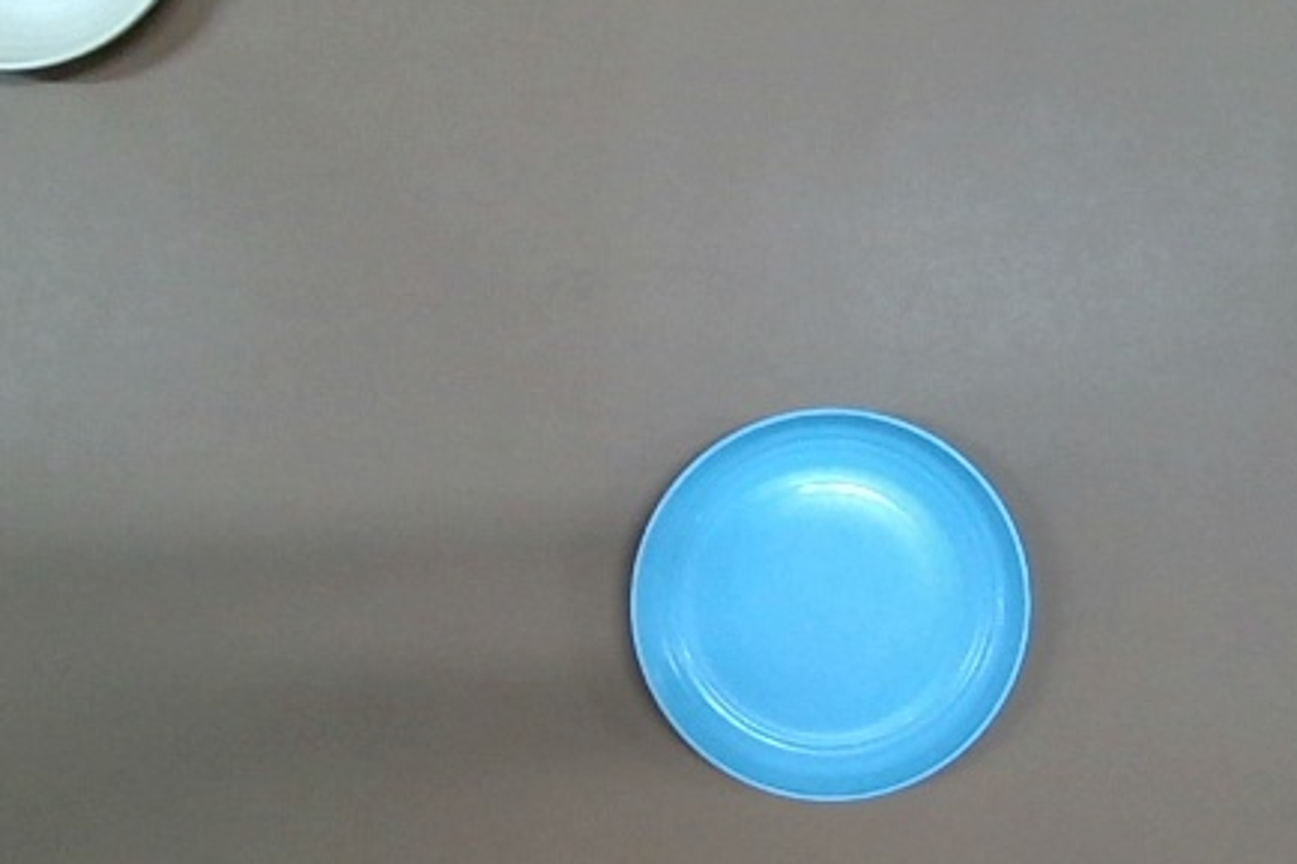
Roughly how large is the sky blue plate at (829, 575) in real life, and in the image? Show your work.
True span ≈ 19.7 cm
Edges: (632, 605), (1029, 605)
Apparent span = 1029 - 632 = 397 px
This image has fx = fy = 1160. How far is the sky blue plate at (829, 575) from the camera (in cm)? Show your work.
Depth = focal length * true span / apparent span = 1160 * 19.7 / 397 = 57.6 cm
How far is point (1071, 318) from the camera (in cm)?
57.8
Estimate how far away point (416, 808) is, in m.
0.611
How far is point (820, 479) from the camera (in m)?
0.584
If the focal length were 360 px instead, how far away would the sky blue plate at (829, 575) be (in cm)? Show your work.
Depth = focal length * true span / apparent span = 360 * 19.7 / 397 = 17.9 cm
